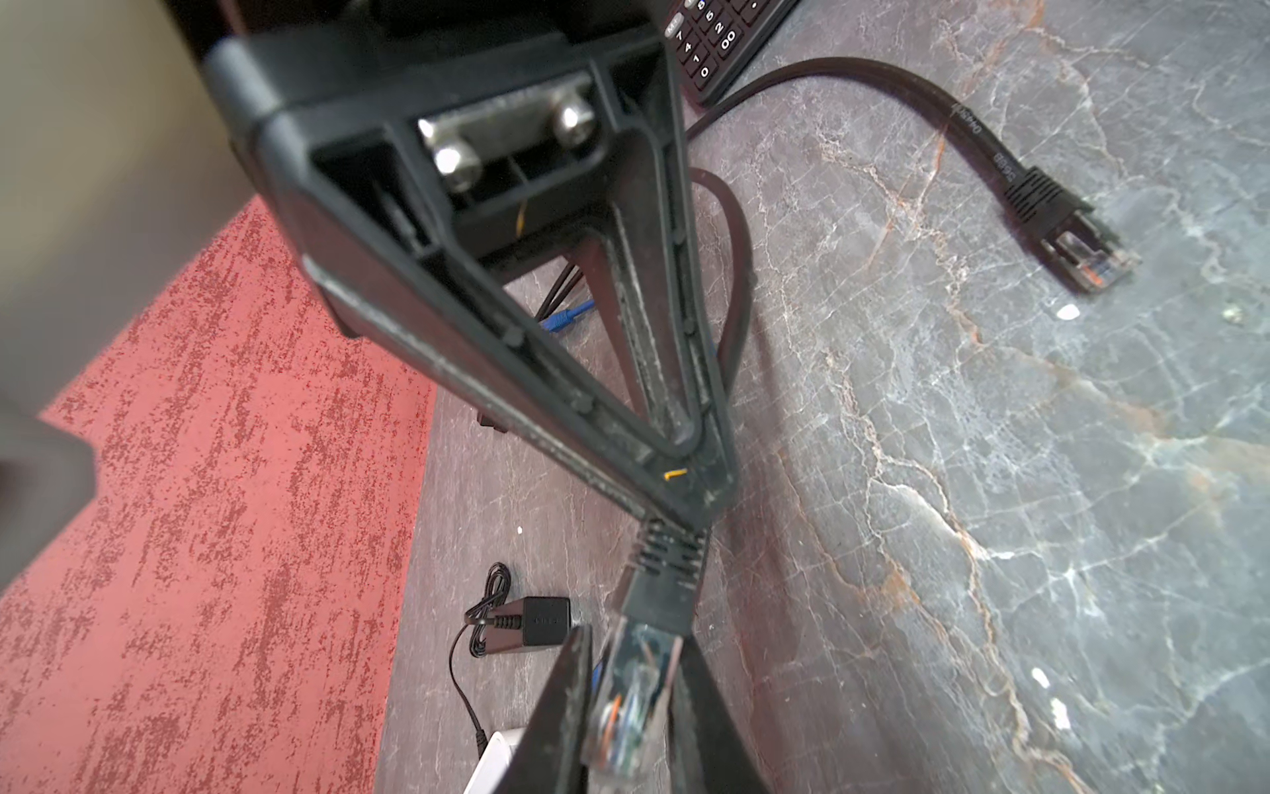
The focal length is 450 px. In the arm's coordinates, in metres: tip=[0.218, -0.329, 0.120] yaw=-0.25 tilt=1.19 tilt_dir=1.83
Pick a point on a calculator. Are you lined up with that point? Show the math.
Calculator: at (716, 31)
Where the gripper would land if lowered straight down: (867, 645)
Error right in the picture: about -0.002 m
Error up in the picture: about 0.343 m
Picture right, in the arm's axes = (cos(yaw), sin(yaw)) = (cos(-0.25), sin(-0.25)) = (0.969, -0.247)
Picture up, in the arm's axes = (-sin(yaw), cos(yaw)) = (0.247, 0.969)
Move = error right * picture right + error up * picture up = -0.002 * (0.969, -0.247) + 0.343 * (0.247, 0.969) = (0.083, 0.333) m
Goal = tip + move = (0.218, -0.329) + (0.083, 0.333) = (0.301, 0.004) m
Distance to move = sqrt(0.083^2 + 0.333^2) = 0.343 m
Lined up (within 0.02 m)? 0.343 >= 0.02, so no
